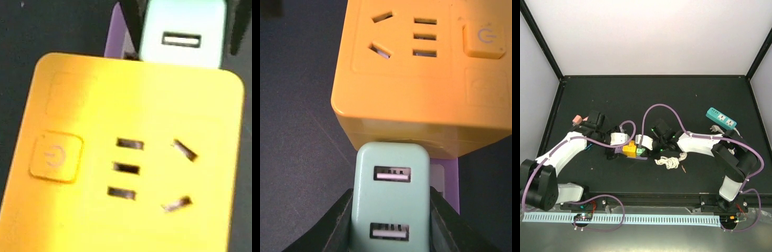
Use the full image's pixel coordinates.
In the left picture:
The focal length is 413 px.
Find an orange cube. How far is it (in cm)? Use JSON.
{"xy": [130, 180], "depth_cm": 10.3}
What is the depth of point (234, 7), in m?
0.134
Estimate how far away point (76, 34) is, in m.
0.219
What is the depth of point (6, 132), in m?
0.207
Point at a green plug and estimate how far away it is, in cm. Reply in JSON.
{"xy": [186, 16], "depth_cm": 13.4}
